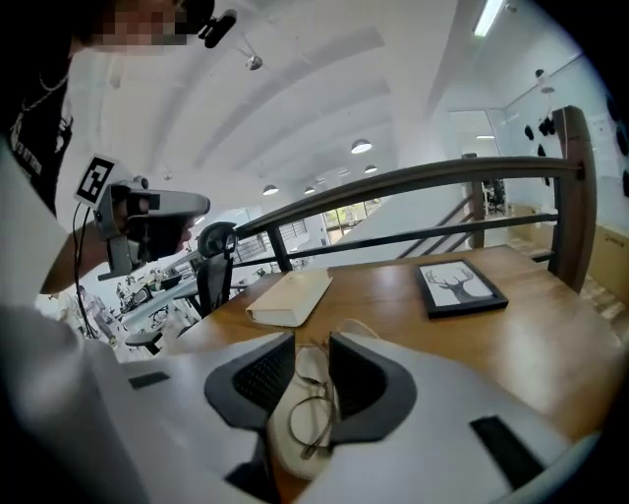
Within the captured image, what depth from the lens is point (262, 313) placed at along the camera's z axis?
0.323 m

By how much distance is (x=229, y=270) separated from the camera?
2.714 feet

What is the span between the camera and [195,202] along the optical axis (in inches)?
5.68

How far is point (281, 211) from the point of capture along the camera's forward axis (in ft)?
2.097

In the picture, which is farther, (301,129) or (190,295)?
(301,129)

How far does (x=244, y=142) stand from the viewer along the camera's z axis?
3.281 metres

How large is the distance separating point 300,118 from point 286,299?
447.0 centimetres

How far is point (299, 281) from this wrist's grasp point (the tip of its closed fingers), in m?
0.322

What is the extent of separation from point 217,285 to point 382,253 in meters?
1.830

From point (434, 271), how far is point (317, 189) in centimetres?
655.1

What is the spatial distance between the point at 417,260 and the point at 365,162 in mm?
6686

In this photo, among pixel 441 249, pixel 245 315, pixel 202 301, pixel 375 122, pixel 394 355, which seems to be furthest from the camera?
pixel 375 122

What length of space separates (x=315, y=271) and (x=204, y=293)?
0.466 m

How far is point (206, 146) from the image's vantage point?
281.3 cm

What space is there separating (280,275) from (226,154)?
15.651 feet

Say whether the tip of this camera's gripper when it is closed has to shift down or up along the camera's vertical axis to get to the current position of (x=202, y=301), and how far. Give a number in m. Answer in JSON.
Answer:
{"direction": "down", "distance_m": 0.140}

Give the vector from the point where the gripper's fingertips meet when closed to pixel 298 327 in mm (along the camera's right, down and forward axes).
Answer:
(-28, 99, 190)

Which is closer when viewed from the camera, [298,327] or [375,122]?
[298,327]

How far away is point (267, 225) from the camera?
0.714 meters

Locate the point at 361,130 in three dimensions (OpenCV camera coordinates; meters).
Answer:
(1.490, -4.007, 3.811)

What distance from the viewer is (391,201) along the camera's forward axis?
1.667 metres

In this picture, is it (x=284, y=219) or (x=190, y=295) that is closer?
(x=284, y=219)

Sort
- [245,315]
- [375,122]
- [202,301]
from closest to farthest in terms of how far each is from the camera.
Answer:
[245,315], [202,301], [375,122]

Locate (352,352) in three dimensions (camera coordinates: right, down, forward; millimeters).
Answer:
(21, 55, 75)

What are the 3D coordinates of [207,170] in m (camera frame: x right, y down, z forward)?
(-3.470, -2.761, 3.831)

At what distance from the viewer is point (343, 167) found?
5541 mm

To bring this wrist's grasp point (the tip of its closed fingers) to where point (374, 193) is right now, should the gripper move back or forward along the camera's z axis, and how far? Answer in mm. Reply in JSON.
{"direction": "forward", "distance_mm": 351}
